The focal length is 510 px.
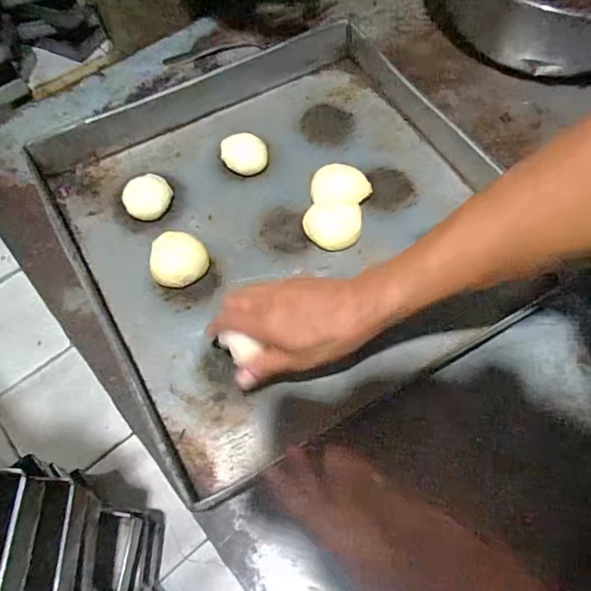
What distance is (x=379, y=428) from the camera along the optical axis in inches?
19.50

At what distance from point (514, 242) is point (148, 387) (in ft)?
1.148

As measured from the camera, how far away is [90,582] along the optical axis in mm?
710

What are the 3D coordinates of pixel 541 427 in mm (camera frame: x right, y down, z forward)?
(237, 127, 487)

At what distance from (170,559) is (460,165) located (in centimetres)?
94.1

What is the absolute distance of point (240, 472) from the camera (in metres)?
0.460

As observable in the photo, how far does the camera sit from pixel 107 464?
112.4cm

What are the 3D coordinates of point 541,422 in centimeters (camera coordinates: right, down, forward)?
(23.8, 12.2, 49.0)

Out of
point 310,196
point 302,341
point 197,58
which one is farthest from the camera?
point 197,58

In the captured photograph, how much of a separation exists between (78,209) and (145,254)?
4.04 inches

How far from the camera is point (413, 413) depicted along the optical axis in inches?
19.73

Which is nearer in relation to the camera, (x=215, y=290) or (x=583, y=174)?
(x=583, y=174)

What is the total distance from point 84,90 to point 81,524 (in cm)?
62.7

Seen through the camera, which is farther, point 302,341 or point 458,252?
point 302,341

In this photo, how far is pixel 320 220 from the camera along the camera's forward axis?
0.573 meters

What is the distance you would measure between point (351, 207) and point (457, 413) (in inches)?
9.95

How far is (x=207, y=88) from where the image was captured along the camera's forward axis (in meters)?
0.650

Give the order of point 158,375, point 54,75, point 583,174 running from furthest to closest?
point 54,75 → point 158,375 → point 583,174

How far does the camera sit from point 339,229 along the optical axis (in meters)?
0.572

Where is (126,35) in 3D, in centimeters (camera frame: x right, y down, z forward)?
(-27.5, -42.4, 82.5)

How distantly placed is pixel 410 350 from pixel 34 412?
1041 mm

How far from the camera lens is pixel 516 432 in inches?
19.21

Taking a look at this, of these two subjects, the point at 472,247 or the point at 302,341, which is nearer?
the point at 472,247
